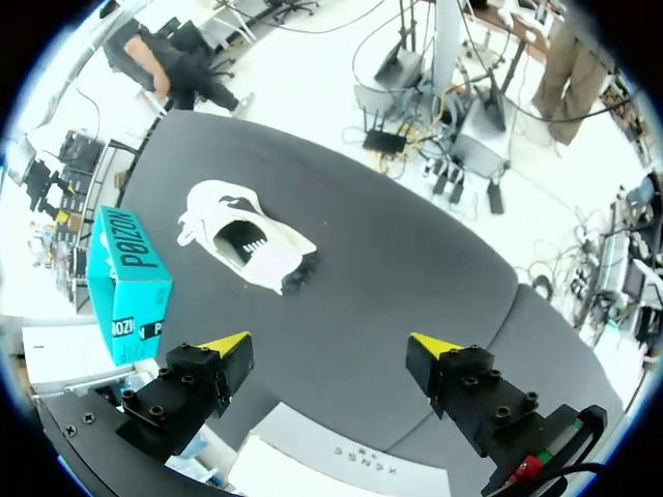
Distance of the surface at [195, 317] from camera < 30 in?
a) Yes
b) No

a) Yes

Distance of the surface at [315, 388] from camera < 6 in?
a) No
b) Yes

a) No

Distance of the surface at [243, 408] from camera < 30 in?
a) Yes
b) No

a) Yes

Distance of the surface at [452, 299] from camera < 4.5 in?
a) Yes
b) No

b) No

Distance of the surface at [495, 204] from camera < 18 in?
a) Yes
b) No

b) No

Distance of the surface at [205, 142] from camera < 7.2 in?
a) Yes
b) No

b) No

